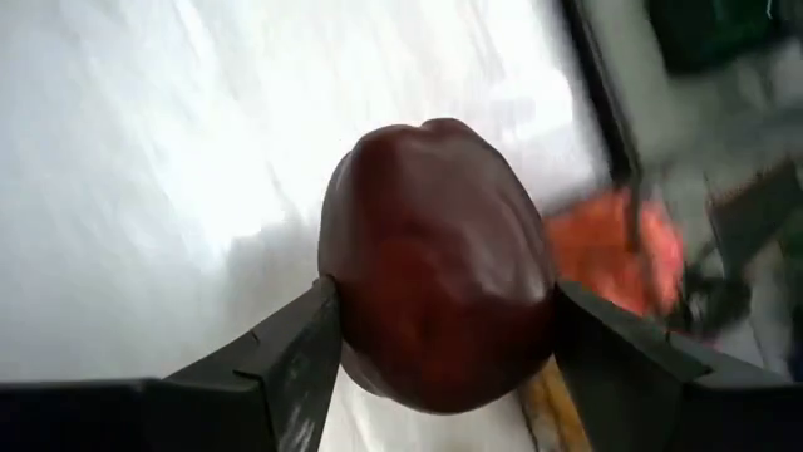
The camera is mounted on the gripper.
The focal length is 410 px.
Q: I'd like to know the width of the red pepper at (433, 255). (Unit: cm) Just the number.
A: 5.0
